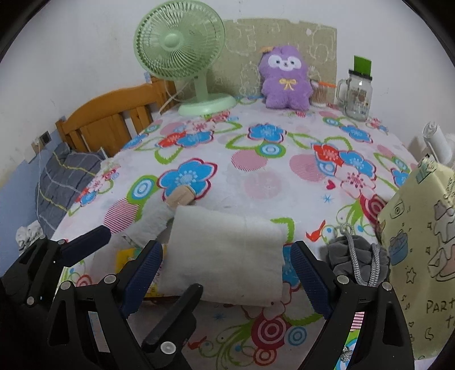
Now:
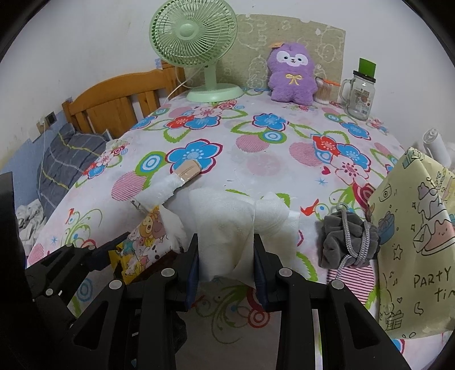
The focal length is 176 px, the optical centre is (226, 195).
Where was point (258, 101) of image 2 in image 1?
[252, 110]
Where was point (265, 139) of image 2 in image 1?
[262, 154]
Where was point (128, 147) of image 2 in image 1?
[119, 171]
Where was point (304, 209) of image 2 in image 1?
[310, 234]
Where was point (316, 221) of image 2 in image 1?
[322, 245]
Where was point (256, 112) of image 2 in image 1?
[251, 123]
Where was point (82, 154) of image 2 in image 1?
[78, 174]
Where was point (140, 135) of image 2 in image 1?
[131, 156]
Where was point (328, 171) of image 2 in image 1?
[333, 185]
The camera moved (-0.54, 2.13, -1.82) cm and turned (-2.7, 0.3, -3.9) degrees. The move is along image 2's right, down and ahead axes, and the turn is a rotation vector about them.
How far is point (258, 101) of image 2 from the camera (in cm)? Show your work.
Same point in image 1: (252, 110)
Lens distortion: too large to triangulate
Depth by eye ≈ 41.5 cm
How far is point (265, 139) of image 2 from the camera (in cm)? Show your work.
Same point in image 1: (262, 154)
Lens distortion: small
With the camera's turn undone = (262, 154) rotated by (2.7, -0.3, 3.9) degrees = (264, 148)
Shift in y = 148 − 139 = 9 px, too small to triangulate
Depth by eye ≈ 27.3 cm
